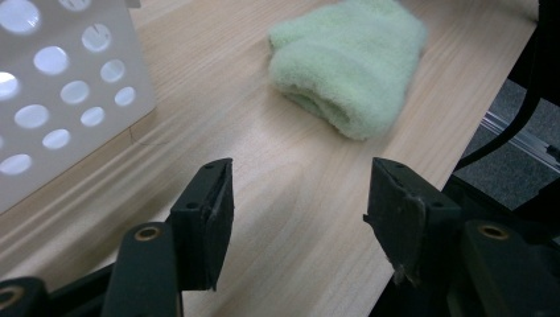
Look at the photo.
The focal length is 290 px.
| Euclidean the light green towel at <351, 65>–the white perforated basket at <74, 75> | 11.8 cm |
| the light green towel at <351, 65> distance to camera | 14.5 cm |
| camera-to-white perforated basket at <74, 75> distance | 9.6 cm |
